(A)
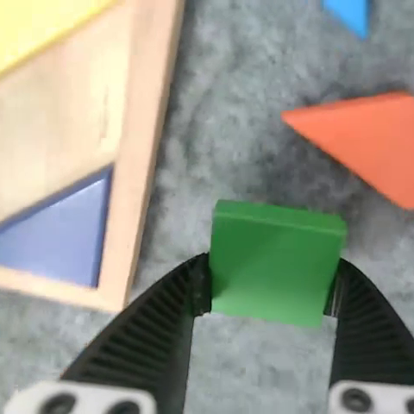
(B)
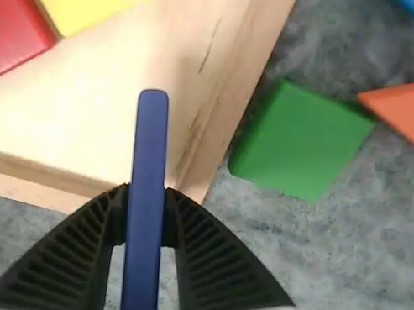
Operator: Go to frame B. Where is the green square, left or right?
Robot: Right
